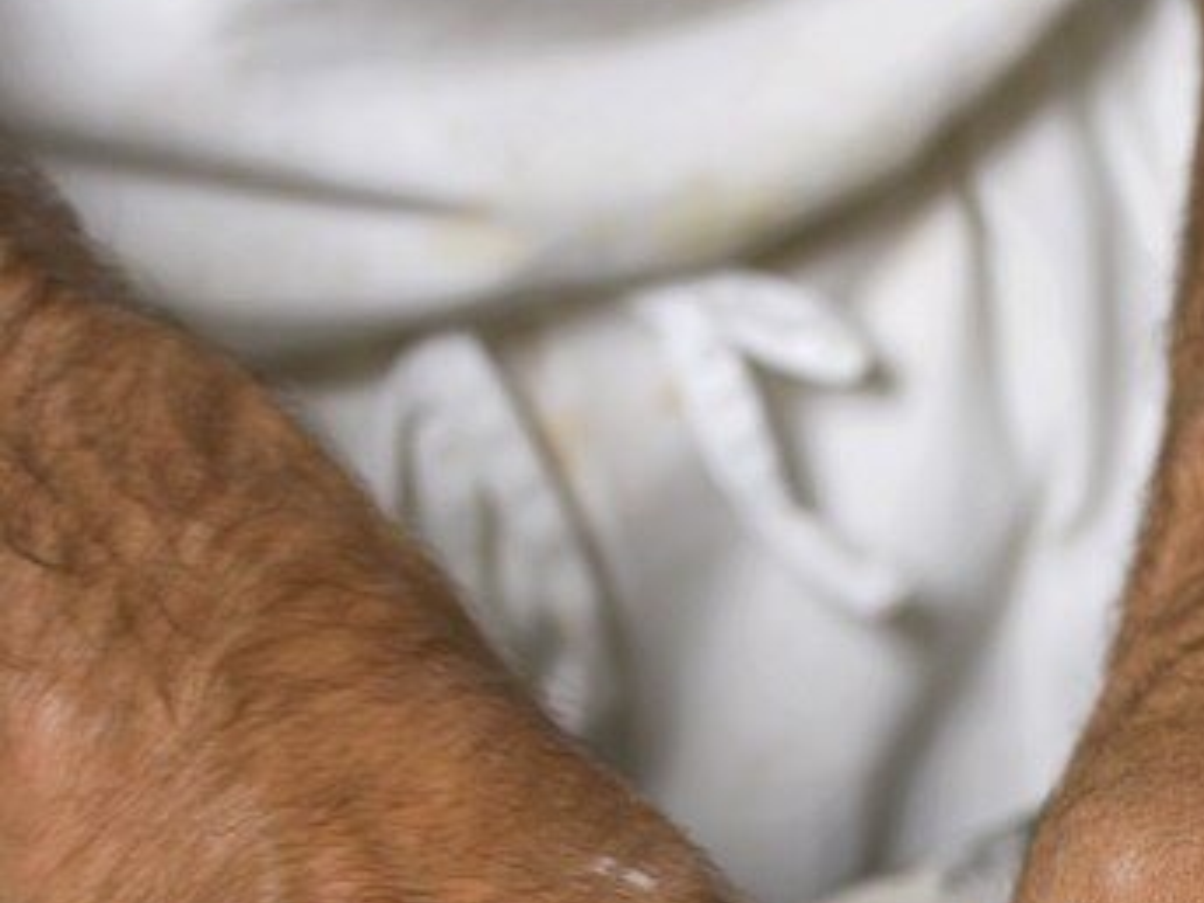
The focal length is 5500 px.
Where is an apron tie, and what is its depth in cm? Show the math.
Pixel: (743, 432)
Edges: (705, 274), (859, 621)
Apparent size = sqrt((859 - 705)^2 + (621 - 274)^2) = 380 px
True size ≈ 7.6 cm
Depth = focal length * true size / apparent size = 5500 * 7.6 / 380 = 110.0 cm
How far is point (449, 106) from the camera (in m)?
1.035
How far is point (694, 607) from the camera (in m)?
1.132
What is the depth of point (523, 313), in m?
1.085
